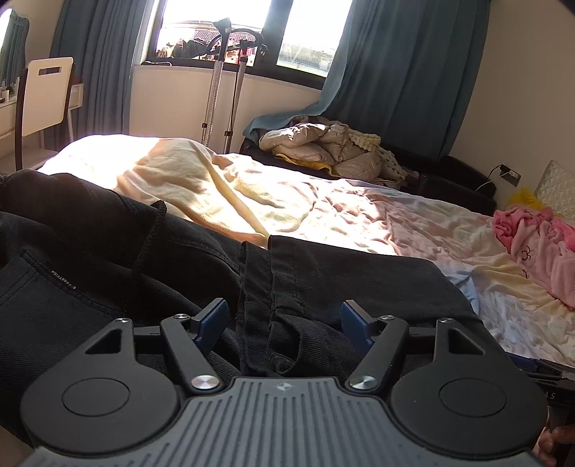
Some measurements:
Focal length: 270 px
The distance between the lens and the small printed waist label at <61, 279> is 16.2 centimeters.
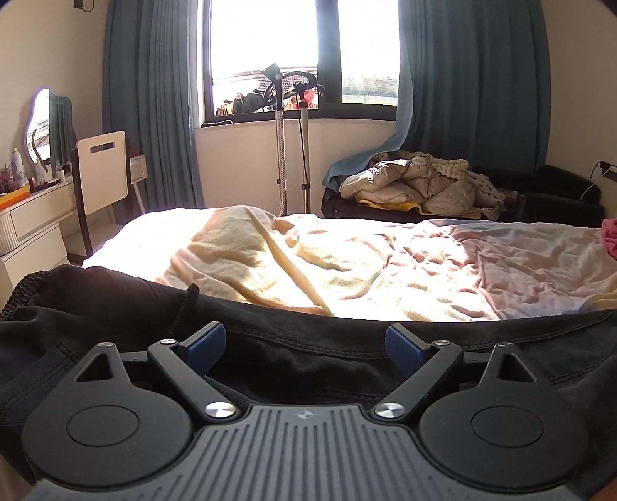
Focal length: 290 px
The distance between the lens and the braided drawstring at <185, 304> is 24.7 centimeters.
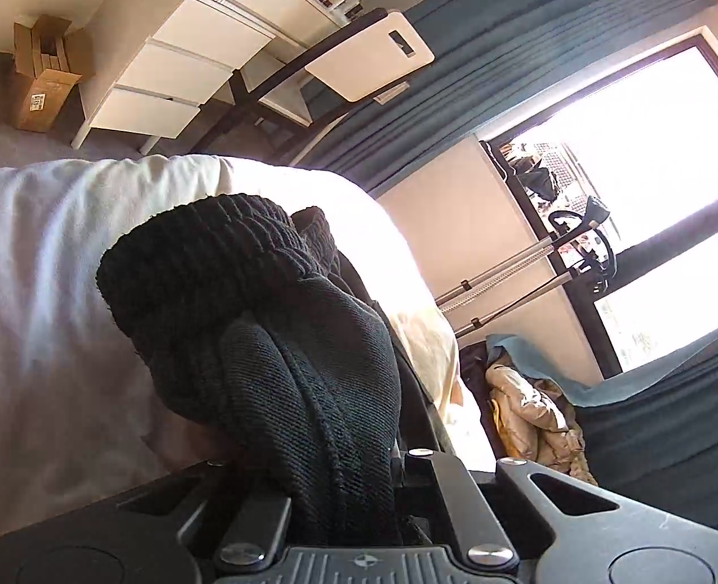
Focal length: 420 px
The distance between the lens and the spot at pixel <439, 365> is 61.8 centimeters.
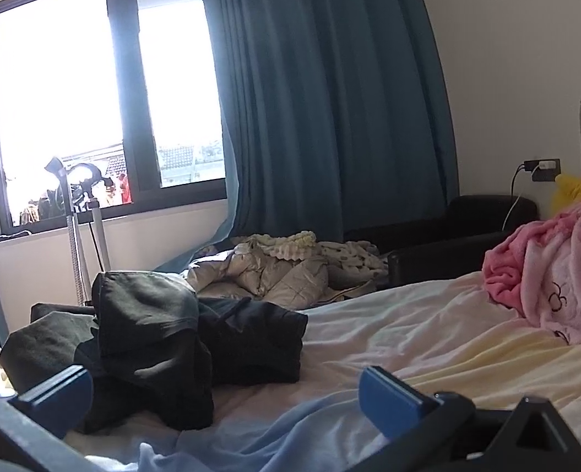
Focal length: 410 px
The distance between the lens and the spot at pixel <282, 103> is 179.9 centimeters.
